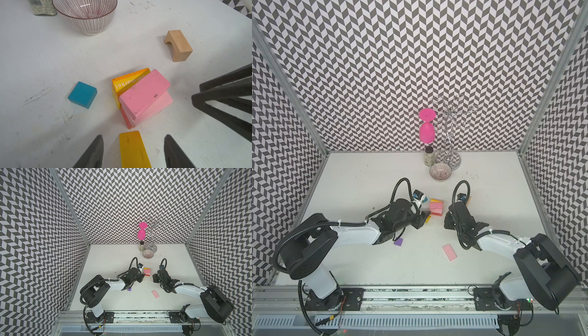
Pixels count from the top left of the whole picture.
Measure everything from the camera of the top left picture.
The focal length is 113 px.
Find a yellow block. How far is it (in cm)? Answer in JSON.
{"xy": [132, 151], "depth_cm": 13.2}
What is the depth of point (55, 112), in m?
0.168
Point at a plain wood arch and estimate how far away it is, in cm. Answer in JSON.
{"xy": [178, 46], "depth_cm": 22.8}
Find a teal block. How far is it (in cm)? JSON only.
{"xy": [82, 94], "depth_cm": 17.1}
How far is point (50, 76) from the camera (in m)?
0.195
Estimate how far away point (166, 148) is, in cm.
8.2
